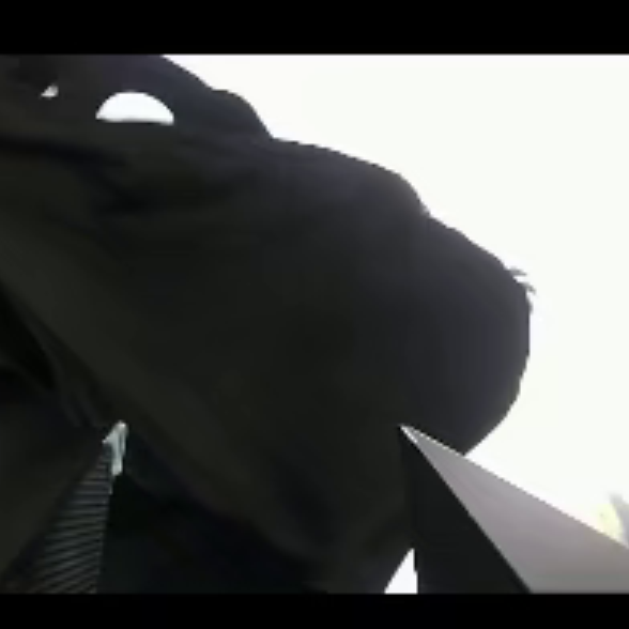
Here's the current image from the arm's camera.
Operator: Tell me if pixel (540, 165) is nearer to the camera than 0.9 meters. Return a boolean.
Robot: true
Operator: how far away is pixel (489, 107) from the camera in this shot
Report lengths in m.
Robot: 0.477 meters
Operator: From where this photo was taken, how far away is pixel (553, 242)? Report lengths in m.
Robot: 0.457 meters
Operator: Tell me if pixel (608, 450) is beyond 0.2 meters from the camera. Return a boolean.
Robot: true
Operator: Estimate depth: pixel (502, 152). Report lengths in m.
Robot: 0.470 meters
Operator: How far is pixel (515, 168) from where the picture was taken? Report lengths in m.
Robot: 0.467 meters
